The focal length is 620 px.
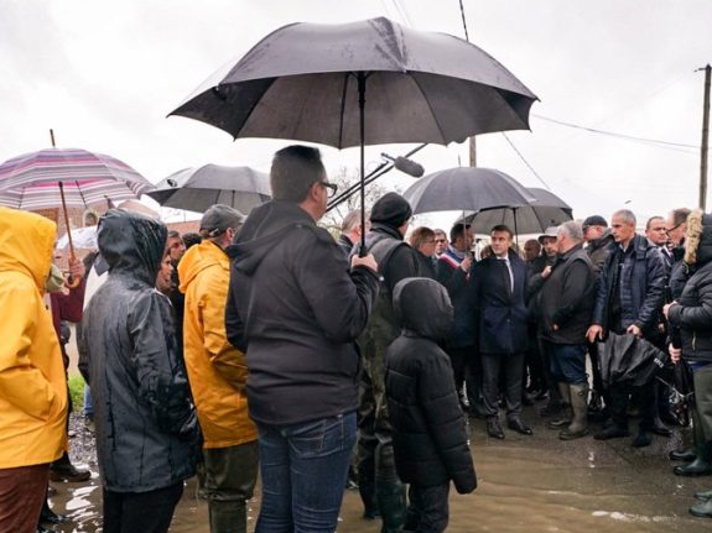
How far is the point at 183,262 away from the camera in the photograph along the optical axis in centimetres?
379

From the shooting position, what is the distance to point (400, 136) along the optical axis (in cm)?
404

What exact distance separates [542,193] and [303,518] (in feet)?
21.7

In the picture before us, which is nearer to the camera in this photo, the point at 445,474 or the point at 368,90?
the point at 445,474

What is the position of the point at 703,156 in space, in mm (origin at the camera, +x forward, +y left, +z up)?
(22703, -12902, 4080)

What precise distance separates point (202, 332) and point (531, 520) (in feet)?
8.92

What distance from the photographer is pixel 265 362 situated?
2661 millimetres

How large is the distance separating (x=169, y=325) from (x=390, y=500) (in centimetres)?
211

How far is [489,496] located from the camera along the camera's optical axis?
15.8 feet

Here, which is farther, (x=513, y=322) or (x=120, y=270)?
(x=513, y=322)

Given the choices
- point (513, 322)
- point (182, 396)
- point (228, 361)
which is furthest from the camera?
point (513, 322)

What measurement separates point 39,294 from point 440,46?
7.16 feet

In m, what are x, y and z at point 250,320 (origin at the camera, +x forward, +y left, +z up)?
(2.72, 0.45, -0.24)

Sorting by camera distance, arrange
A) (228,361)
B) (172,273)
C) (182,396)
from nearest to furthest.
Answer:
(182,396), (228,361), (172,273)

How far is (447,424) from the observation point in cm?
301

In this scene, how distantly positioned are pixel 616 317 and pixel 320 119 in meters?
4.05

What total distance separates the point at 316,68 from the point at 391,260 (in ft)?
6.69

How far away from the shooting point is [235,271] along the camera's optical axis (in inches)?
112

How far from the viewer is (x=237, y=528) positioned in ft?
12.1

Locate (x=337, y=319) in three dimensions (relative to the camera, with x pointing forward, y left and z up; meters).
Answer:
(2.58, 0.07, -0.22)

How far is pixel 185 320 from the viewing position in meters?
3.54

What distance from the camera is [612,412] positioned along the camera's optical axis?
6366 mm
